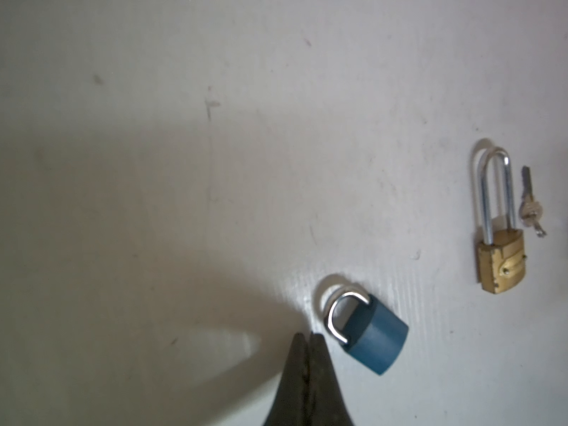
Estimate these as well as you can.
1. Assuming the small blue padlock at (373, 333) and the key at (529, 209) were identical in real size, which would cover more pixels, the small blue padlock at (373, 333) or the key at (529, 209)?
the small blue padlock
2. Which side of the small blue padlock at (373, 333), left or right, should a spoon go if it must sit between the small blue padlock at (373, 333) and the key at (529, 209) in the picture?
right
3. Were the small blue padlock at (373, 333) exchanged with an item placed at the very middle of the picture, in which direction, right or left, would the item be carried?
right
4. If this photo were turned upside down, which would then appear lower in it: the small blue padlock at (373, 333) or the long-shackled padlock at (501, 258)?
the long-shackled padlock
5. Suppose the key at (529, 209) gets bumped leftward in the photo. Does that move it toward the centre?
yes
